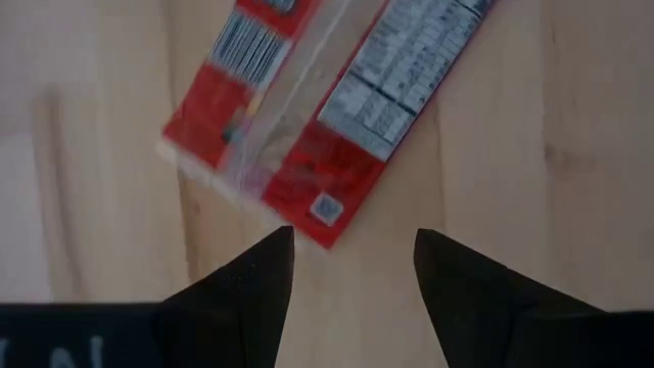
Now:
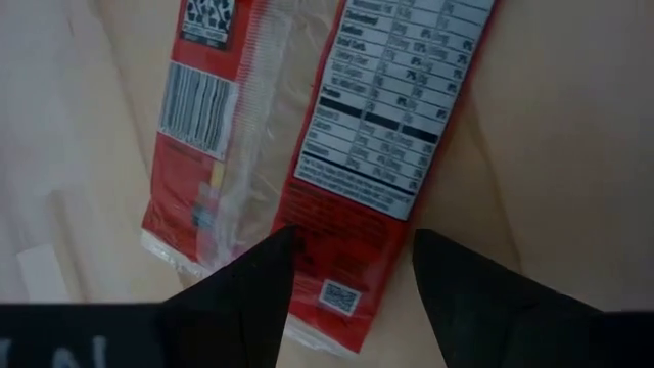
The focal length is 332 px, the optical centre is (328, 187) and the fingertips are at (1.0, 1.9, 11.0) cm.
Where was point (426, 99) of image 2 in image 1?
[415, 89]
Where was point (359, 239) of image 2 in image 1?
[351, 169]
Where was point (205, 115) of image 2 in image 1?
[258, 55]
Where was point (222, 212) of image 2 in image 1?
[252, 132]
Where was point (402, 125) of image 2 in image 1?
[397, 101]
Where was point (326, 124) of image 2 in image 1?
[349, 87]
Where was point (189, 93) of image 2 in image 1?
[248, 35]
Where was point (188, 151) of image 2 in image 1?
[234, 78]
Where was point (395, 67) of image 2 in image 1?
[402, 64]
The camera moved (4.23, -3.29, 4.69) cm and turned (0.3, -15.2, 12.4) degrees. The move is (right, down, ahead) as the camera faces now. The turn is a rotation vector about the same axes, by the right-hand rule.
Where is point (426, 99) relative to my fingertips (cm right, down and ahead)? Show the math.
In image 1: (415, 89)
Lens distortion: small
With the camera's turn undone = (415, 89) rotated by (-0.3, 15.2, -12.4) degrees = (491, 53)
Shift in x = 491 - 426 = 65 px
Pixels from centre = 491 - 328 = 163 px
Depth = (focal length * move right - pixels from centre * move ahead) / shift = (332 * 4.23 - 163 * 4.69) / 65 = (1404.36 - 764.47) / 65 = 639.89 / 65 = 9.8 cm
Right of the camera = (x - centre x) * depth / focal length = (426 - 328) * 9.8 / 332 = 2.9 cm
Down from the camera = (y - centre y) * depth / focal length = (99 - 187) * 9.8 / 332 = -2.6 cm
From the fingertips = (right, down, depth) - fingertips = (2.9, -2.6, 9.8) - (1.0, 1.9, 11.0) = (1.9, -4.5, -1.2) cm
Is that point where the fingertips would close? no
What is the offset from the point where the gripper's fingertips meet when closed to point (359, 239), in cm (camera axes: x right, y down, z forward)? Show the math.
In image 1: (351, 169)
Lens distortion: small
With the camera's turn undone = (351, 169) rotated by (-0.3, 15.2, -12.4) degrees = (438, 155)
Shift in y = 155 - 239 = -84 px
Pixels from centre = 155 - 187 = -32 px
Depth = (focal length * move down - pixels from centre * move ahead) / shift = (332 * (-3.29) - (-32) * 4.69) / (-84) = (-1092.28 - (-150.08)) / (-84) = -942.2 / (-84) = 11.2 cm
Right of the camera = (x - centre x) * depth / focal length = (359 - 328) * 11.2 / 332 = 1.0 cm
Down from the camera = (y - centre y) * depth / focal length = (239 - 187) * 11.2 / 332 = 1.8 cm
From the fingertips = (right, down, depth) - fingertips = (1.0, 1.8, 11.2) - (1.0, 1.9, 11.0) = (0.0, -0.1, 0.2) cm
Is that point where the fingertips would close? yes
